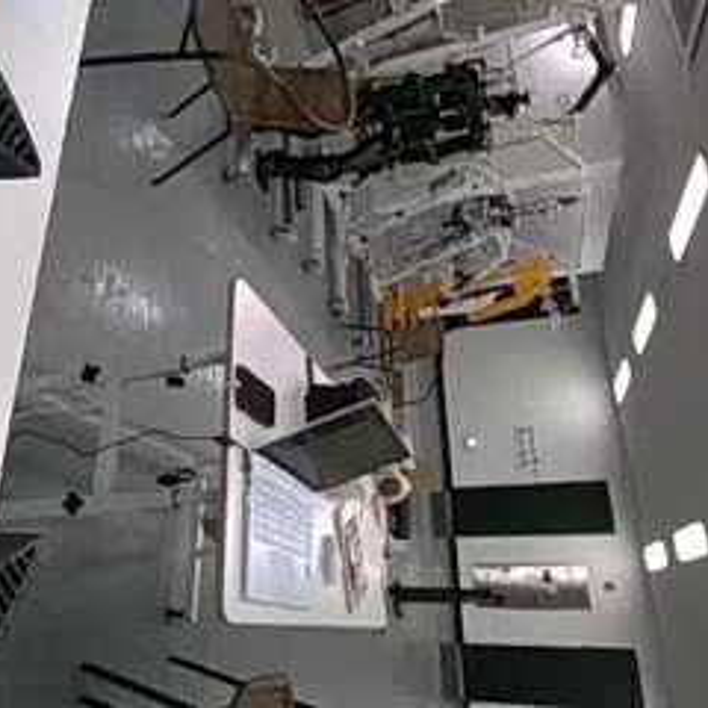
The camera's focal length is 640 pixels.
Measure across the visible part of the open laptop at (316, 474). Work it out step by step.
Actual span ≈ 35.2 cm
Edges: (245, 582), (364, 403)
Span in pixels = sqrt((364 - 245)^2 + (582 - 403)^2) = 215 px
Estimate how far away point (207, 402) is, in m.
2.616
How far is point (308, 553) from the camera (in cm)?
131.6
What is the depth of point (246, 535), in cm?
104.4
